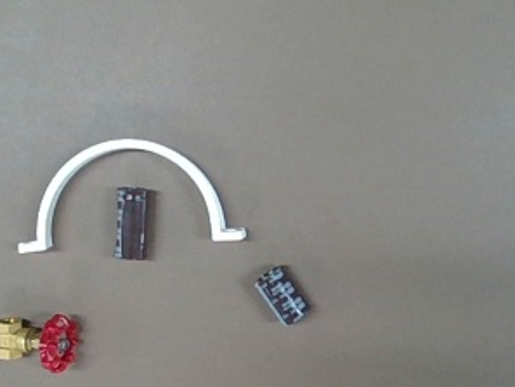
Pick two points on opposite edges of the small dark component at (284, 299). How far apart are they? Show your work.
True size ~ 5.1 cm
Opposite edges: (266, 271), (299, 320)
Size in the image = sqrt((299 - 266)**2 + (320 - 271)**2) = 59 px
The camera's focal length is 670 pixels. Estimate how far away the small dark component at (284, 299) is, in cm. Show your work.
Depth = focal length * true size / size in the image = 670 * 5.1 / 59 = 57.9 cm
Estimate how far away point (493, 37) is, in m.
0.558
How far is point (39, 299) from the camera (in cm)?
62.2
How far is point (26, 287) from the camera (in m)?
0.621
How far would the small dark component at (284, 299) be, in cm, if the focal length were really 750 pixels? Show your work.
Depth = focal length * true size / size in the image = 750 * 5.1 / 59 = 64.8 cm
